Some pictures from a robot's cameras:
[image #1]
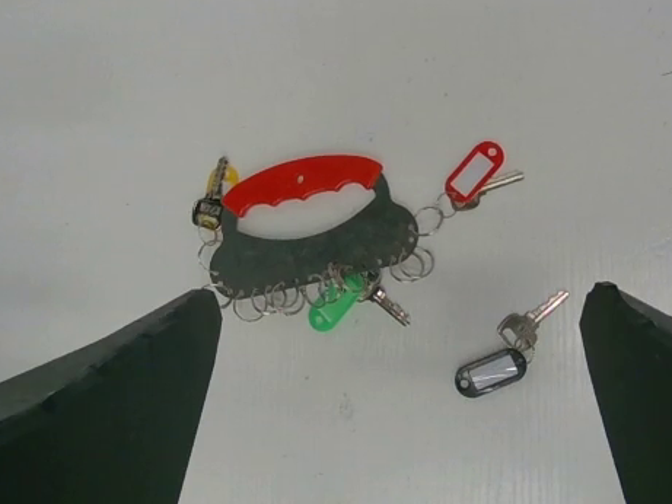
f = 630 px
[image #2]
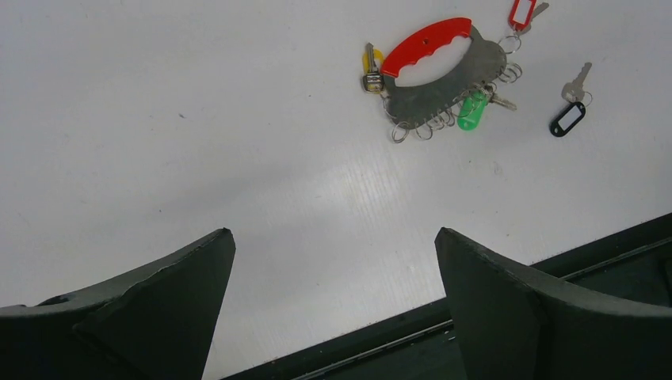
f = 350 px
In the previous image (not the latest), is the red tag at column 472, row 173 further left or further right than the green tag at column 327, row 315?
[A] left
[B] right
B
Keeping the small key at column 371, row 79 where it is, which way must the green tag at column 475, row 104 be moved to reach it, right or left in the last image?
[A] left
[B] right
A
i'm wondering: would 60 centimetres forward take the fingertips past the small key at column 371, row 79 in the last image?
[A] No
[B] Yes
B
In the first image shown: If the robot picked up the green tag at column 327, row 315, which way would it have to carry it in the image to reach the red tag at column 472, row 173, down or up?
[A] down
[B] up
B
